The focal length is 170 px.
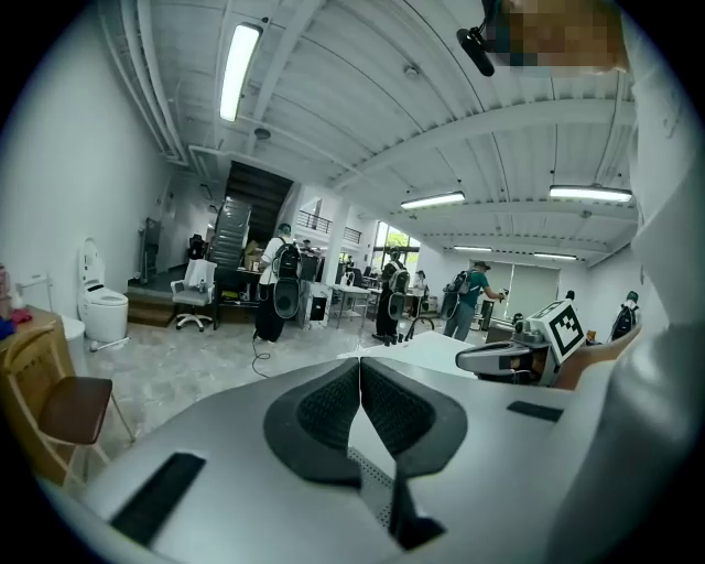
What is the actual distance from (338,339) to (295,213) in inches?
97.11

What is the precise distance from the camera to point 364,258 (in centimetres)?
542.3

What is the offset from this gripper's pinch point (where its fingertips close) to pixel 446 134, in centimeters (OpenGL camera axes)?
(100.1, 158.5, -119.8)

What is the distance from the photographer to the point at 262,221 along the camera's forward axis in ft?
11.974

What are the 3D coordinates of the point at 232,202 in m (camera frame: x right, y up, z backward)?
(-2.046, 1.307, -2.364)

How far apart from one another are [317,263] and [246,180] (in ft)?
7.465

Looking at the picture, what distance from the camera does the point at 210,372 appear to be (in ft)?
3.710

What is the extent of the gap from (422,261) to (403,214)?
2192 millimetres

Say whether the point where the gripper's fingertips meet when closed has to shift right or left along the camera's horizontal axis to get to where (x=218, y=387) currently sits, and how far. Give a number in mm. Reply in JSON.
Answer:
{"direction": "left", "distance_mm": 1115}

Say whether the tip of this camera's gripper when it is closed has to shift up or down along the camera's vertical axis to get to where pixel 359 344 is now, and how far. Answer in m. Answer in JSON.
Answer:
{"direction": "down", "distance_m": 1.013}

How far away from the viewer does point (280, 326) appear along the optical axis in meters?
2.059

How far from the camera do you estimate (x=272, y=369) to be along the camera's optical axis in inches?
58.65

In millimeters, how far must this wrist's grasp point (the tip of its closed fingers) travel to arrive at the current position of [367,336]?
3044

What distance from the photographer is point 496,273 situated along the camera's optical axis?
4.716 meters

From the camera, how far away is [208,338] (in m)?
1.616

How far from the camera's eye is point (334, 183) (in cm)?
303.7

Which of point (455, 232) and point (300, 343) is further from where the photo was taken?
point (455, 232)

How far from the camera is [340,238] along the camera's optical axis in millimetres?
3411

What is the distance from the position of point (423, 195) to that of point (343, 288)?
96.17 inches

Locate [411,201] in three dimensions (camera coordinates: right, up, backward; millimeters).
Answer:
(1070, 1393, -2764)

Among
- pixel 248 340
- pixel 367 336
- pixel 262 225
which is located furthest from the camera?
pixel 262 225

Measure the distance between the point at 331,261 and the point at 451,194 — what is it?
8.028 feet

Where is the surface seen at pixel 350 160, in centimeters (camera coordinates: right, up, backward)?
(-2.1, 193.6, -240.5)

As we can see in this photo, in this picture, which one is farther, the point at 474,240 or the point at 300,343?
the point at 474,240

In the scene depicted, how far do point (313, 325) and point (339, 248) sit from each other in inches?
64.10

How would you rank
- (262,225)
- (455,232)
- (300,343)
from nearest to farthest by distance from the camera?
(300,343)
(262,225)
(455,232)
